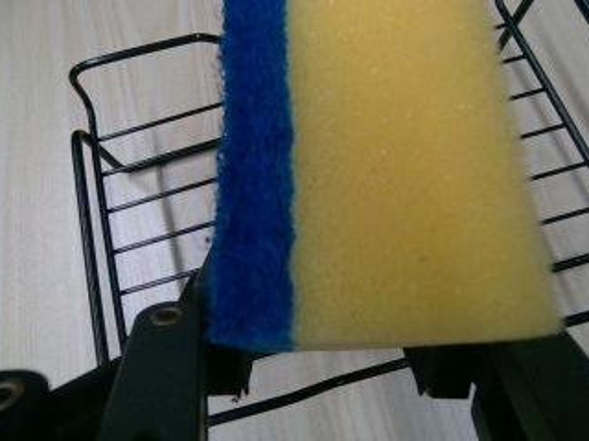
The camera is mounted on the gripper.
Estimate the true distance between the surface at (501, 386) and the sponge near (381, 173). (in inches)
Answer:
1.5
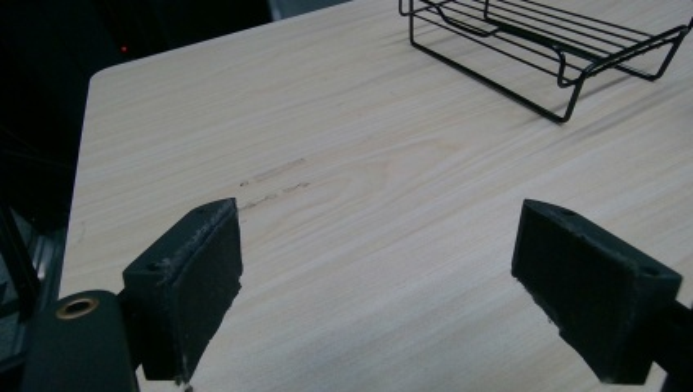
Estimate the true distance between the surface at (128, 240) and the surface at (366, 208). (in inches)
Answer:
6.3
